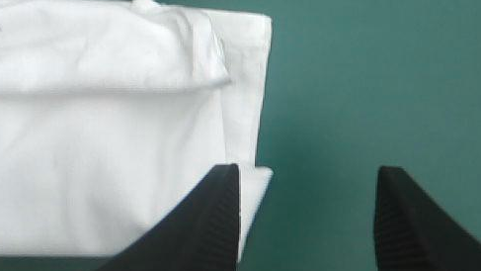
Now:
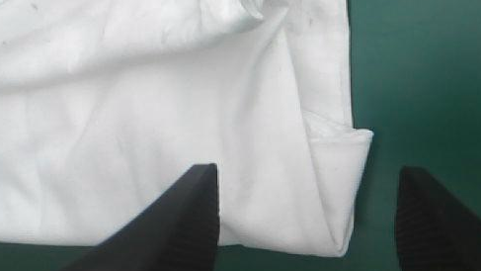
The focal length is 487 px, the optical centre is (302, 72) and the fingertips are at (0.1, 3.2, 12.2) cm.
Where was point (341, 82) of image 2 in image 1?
[251, 132]
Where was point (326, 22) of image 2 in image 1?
[247, 86]
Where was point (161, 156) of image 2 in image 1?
[99, 175]
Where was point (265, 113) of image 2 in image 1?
[195, 148]
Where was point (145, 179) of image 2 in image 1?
[76, 193]
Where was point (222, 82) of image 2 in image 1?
[167, 120]
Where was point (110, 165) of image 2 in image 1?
[38, 178]
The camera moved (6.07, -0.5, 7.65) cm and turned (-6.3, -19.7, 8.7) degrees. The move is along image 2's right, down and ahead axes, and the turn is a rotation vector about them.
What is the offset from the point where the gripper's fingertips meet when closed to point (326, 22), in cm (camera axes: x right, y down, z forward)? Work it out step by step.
Same point in image 1: (247, 86)
Lens distortion: small
Without the rotation = (247, 86) rotated by (6.3, 19.7, -8.7) degrees = (415, 27)
Disparity in x = 415 − 326 = 89 px
Pixels from centre = 415 − 302 = 113 px
Depth = (focal length × move right − pixels from centre × move ahead) ÷ disparity = (487 × 6.07 − 113 × 7.65) ÷ 89 = (2956.09 − 864.45) ÷ 89 = 2091.64 ÷ 89 = 23.5 cm
Right of the camera = (x − centre x) × depth ÷ focal length = (326 − 302) × 23.5 ÷ 487 = 1.2 cm
Down from the camera = (y − centre y) × depth ÷ focal length = (22 − 72) × 23.5 ÷ 487 = -2.4 cm
From the fingertips = (right, down, depth) − fingertips = (1.2, -2.4, 23.5) − (0.1, 3.2, 12.2) = (1.1, -5.6, 11.3) cm
Would closing now pinch that exact spot? no
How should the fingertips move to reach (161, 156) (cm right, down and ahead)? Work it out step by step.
Same point in image 1: (99, 175)
Lens distortion: small
Without the rotation = (99, 175) rotated by (6.3, 19.7, -8.7) degrees = (291, 129)
Disparity in x = 291 − 161 = 130 px
Pixels from centre = 291 − 302 = -11 px
Depth = (focal length × move right − pixels from centre × move ahead) ÷ disparity = (487 × 6.07 − (-11) × 7.65) ÷ 130 = (2956.09 − (-84.15)) ÷ 130 = 3040.24 ÷ 130 = 23.4 cm
Right of the camera = (x − centre x) × depth ÷ focal length = (161 − 302) × 23.4 ÷ 487 = -6.8 cm
Down from the camera = (y − centre y) × depth ÷ focal length = (156 − 72) × 23.4 ÷ 487 = 4.0 cm
From the fingertips = (right, down, depth) − fingertips = (-6.8, 4.0, 23.4) − (0.1, 3.2, 12.2) = (-6.9, 0.8, 11.2) cm
Would closing now pinch that exact spot? no
